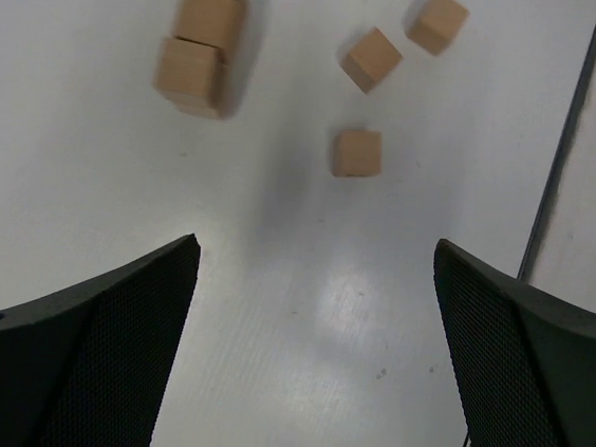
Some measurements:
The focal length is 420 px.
Question: Tell me if the block @ (372, 58) is further right than the fingers.
A. Yes B. No
Answer: A. Yes

Question: Side offset from my fingertips to the tan cube @ (356, 146)?
A. left: 2.3 cm B. right: 2.3 cm
Answer: B. right: 2.3 cm

Question: how far in front of the tool tip is the tan cube @ (356, 146), along the approach
A. 13.1 cm B. 24.0 cm
Answer: A. 13.1 cm

Question: how far ahead of the gripper tips is the block @ (372, 58) along its axis
A. 8.9 cm B. 18.3 cm
Answer: B. 18.3 cm

